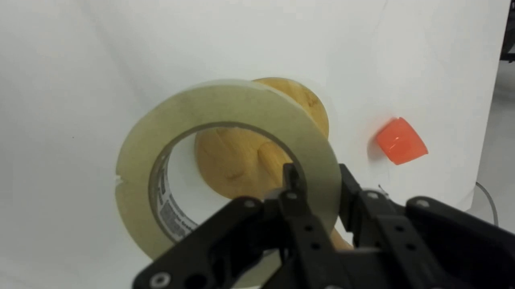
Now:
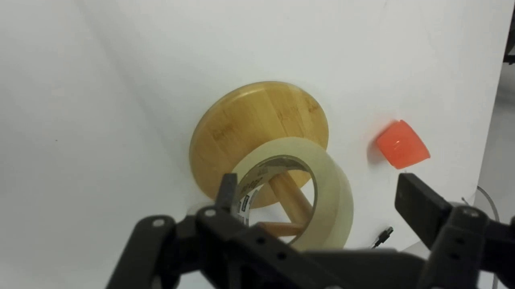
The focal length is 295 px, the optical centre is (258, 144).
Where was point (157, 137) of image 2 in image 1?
hidden
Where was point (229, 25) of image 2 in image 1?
[233, 24]
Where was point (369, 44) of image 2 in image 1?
[368, 43]
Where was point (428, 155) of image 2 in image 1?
[426, 152]
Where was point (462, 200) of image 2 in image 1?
[460, 197]
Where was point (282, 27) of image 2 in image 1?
[284, 27]
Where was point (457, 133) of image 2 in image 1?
[455, 129]
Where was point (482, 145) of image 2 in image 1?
[480, 142]
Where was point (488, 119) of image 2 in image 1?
[485, 117]
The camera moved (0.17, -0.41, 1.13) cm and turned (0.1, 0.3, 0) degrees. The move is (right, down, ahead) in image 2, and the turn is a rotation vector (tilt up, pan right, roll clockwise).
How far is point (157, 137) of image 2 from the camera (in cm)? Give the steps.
Same point in image 1: hidden, so can't triangulate
Depth ≈ 29.1 cm
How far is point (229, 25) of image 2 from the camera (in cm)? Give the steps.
Same point in image 1: (233, 24)
Lens distortion: small
With the camera's turn undone = (233, 24) rotated by (-0.1, -0.3, 0) degrees = (231, 25)
Parallax in x = 231 - 229 = 2 px, too small to triangulate
Depth ≈ 25.7 cm
